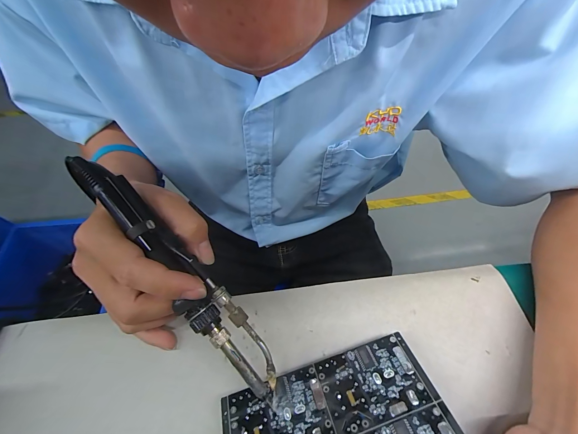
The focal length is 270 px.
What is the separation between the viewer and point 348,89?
0.230 meters

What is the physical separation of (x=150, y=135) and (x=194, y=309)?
20.5cm

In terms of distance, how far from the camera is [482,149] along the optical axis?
0.733 feet

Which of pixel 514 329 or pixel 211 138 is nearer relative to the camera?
pixel 514 329

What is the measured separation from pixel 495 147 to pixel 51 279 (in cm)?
122.2

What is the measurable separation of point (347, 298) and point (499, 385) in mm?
122

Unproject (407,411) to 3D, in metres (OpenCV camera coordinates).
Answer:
(0.073, 0.120, 0.166)

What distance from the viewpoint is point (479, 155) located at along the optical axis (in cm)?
22.7

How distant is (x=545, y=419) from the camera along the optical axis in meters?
0.155

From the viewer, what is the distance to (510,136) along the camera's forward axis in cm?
20.8

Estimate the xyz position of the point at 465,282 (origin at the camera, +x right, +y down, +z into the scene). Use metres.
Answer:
(0.155, 0.058, 0.236)

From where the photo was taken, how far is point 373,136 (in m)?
0.278

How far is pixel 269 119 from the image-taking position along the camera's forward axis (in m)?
0.262

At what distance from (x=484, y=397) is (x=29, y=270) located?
4.109 feet

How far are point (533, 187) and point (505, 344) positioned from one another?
131mm

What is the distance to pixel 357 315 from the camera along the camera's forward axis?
229 mm

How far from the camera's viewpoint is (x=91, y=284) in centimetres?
18.0

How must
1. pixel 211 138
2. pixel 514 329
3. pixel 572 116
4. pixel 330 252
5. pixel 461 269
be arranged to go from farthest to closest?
1. pixel 330 252
2. pixel 211 138
3. pixel 461 269
4. pixel 514 329
5. pixel 572 116

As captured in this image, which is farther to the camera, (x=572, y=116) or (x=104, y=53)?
(x=104, y=53)

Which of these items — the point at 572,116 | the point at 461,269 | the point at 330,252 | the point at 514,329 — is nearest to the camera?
the point at 572,116

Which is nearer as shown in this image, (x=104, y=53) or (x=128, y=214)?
(x=128, y=214)

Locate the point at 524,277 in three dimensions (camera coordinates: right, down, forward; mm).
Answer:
(204, 52, 232)

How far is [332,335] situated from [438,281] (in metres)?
0.107
